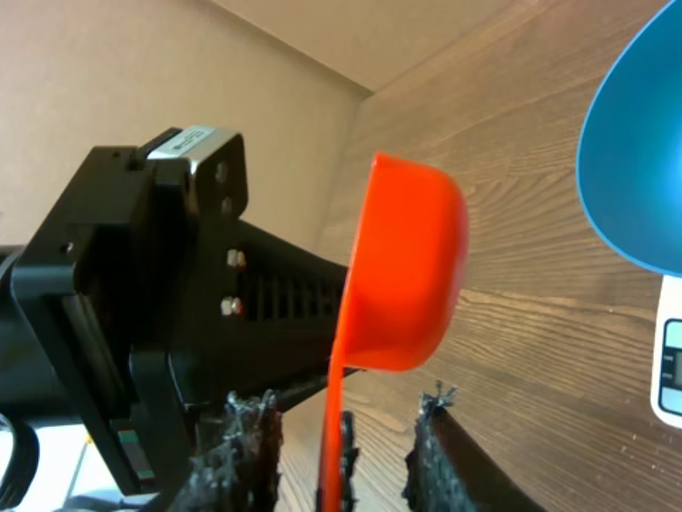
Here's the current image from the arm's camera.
**Question:** How far does the scoop at x=398, y=263 lie from the point of view of this shot? I need it in inches. A rough figure will do.
**Answer:** Around 4 in.

**Question:** Distance of the point at x=296, y=184 from camera < 51 in? Answer yes or no.
**Answer:** Yes

**Question:** Measure the straight-line distance from the point at x=411, y=71 to the point at x=642, y=252. I need it in inches. A rough figure will do.
**Answer:** Approximately 25 in.

